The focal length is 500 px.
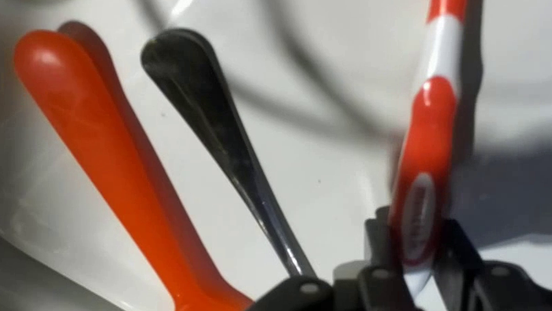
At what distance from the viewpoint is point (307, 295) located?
0.370 feet

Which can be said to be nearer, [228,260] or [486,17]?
[486,17]

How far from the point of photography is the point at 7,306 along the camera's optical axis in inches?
8.63

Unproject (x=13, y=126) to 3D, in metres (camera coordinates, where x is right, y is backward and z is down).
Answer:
(-0.088, -0.179, -0.009)

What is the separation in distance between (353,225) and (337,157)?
1.18 inches

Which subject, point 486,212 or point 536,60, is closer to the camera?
point 536,60

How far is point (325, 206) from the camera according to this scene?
17.4 cm

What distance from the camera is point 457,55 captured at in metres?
0.130

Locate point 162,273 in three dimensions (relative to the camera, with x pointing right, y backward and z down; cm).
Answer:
(-4.2, -19.1, 4.5)

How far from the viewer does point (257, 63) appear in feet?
0.489

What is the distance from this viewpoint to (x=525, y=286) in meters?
0.113

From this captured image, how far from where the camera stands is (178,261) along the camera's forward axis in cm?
18.9

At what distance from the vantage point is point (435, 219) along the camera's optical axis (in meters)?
0.145

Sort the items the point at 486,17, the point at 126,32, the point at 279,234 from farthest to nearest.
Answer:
the point at 279,234 → the point at 126,32 → the point at 486,17

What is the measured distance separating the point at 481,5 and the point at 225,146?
8.6 cm

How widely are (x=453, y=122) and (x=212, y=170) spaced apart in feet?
0.262

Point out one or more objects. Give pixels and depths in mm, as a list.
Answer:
- slim red-and-white utensil (439,51): 129 mm
- orange spoon (110,147): 165 mm
- dark metal spoon (219,118): 158 mm

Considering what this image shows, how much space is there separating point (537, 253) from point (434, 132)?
2.99 inches
